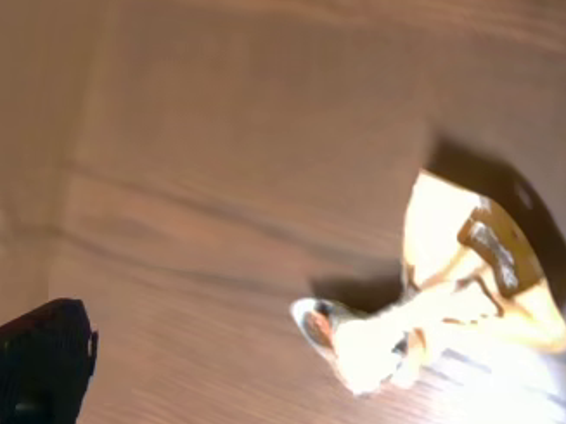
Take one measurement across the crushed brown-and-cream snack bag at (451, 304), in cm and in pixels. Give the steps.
Physical size ≈ 16.3 cm
Edges: (361, 394), (522, 234)
Apparent size = √((522 − 361)² + (394 − 234)²) = 227 px
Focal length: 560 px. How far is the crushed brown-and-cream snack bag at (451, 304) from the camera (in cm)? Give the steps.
Depth = focal length × physical size ÷ apparent size = 560 × 16.3 ÷ 227 = 40.2 cm
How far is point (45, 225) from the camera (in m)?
0.57
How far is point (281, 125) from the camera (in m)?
0.50
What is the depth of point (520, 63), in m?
0.44
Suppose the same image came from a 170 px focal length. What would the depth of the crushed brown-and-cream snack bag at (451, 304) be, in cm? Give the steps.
Depth = focal length × physical size ÷ apparent size = 170 × 16.3 ÷ 227 = 12.2 cm
